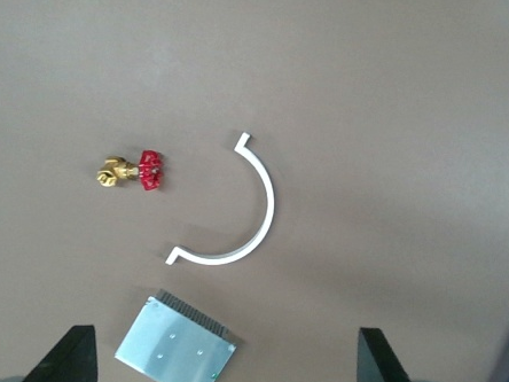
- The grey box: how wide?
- ~131 mm.
